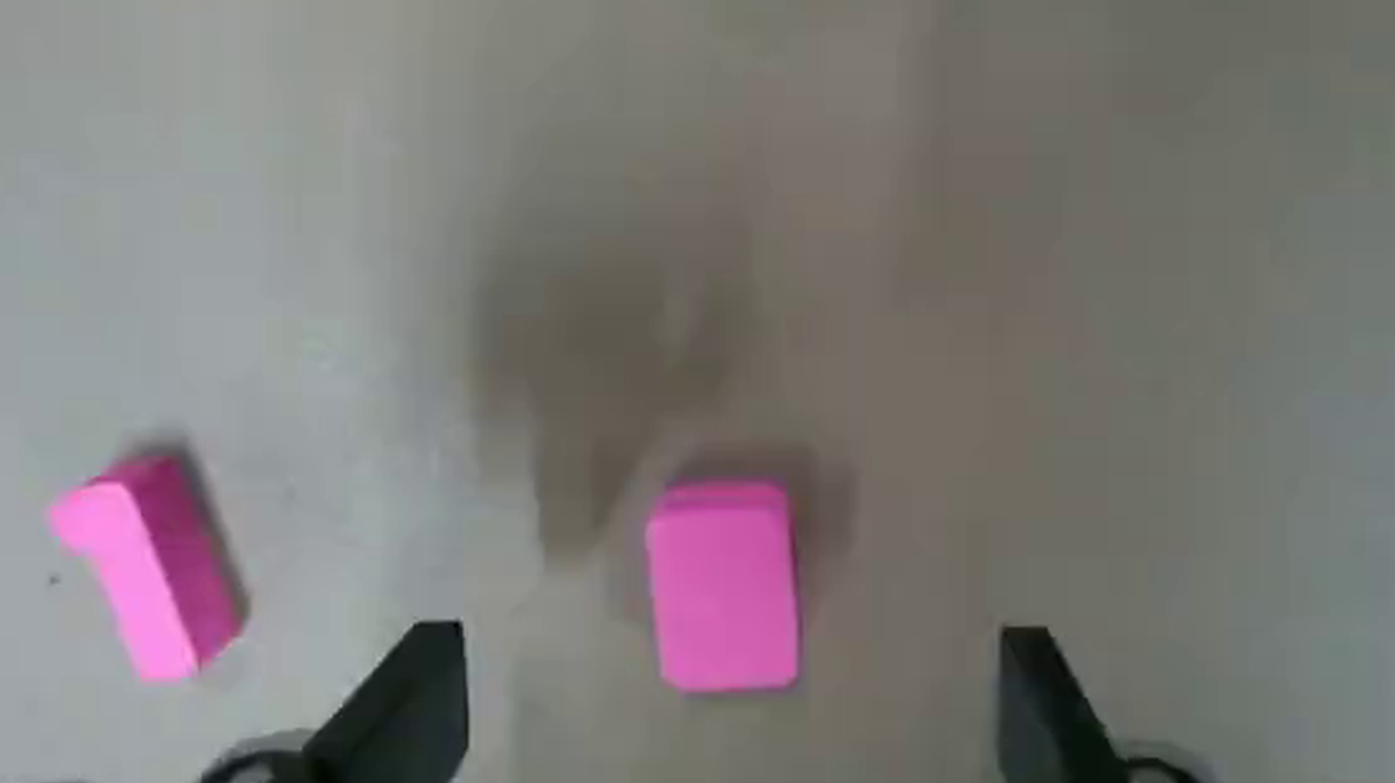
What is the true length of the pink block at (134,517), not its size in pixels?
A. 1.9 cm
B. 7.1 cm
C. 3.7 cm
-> C
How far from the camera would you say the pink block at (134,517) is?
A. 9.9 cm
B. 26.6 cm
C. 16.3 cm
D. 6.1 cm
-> C
